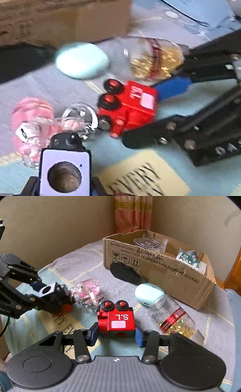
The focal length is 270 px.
Prompt: From the camera, how far is the small black toy block at (66, 184)? Round it.
Response: 13 cm

Prompt: Which of these is closer to the viewer: the point at (186, 19) or the point at (137, 186)?
Response: The point at (137, 186)

Prompt: How far off is the point at (131, 165) from whoever took this picture? Round it.
Response: 21 cm

Prompt: Please verify whether the lens is less than 40 cm from the point at (238, 43).
Response: Yes

Prompt: what is distance of the point at (151, 189) to the camera
Round it.
Response: 20 cm

